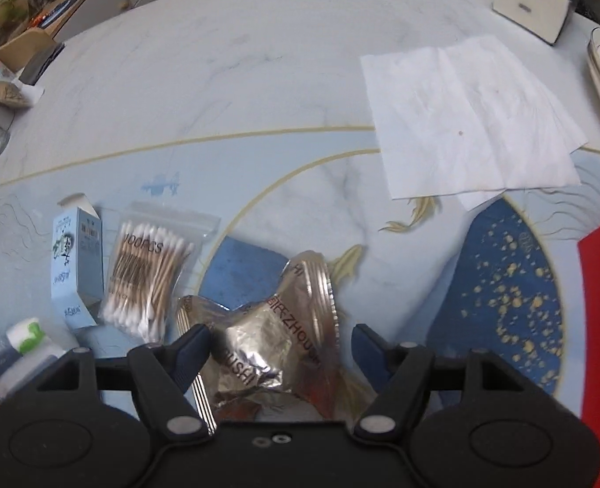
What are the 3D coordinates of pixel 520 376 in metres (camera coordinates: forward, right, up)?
(0.069, 0.060, -0.035)

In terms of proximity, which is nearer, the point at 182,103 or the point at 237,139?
the point at 237,139

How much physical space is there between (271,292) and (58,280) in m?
0.157

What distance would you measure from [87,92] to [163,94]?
141 mm

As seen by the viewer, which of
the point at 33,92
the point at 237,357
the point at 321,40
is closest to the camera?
the point at 237,357

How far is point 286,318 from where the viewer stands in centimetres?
11.4

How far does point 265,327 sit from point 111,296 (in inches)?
5.18

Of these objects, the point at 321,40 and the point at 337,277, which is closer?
the point at 337,277

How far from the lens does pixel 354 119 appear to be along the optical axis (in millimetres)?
230

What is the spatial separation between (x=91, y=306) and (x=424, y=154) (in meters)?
0.264

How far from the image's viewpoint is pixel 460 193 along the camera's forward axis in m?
0.199

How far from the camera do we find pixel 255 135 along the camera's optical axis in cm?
23.9

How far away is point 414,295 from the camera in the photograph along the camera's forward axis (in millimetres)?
184

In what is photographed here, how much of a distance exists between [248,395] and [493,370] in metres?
0.083

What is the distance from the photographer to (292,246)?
205 mm

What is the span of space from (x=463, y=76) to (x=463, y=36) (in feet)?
0.234

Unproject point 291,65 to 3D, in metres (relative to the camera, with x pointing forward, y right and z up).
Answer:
(0.260, -0.006, 0.157)

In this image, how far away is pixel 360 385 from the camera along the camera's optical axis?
17.2 centimetres

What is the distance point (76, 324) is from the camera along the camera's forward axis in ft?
0.636

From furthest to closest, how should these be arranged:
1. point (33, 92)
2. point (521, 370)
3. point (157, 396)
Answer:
point (33, 92) > point (521, 370) > point (157, 396)

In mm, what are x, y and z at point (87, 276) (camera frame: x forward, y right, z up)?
(204, -155, -23)

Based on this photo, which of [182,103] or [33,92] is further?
[33,92]

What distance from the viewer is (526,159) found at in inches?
7.74
